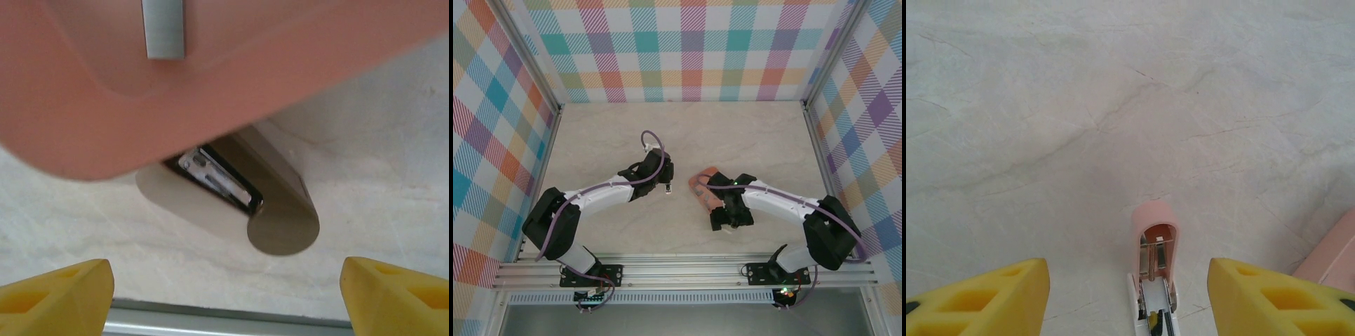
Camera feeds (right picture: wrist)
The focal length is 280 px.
Measured along the approach axis, the fingertips are short of the salmon-pink tray at [1333, 255] by 2 in.
Along the tool axis, the stapler at [1154, 269] sits beyond the tool tip by 2 in.
Centering the tool tip on the salmon-pink tray at [1333, 255] calls for a sideways translation of 5 in right.
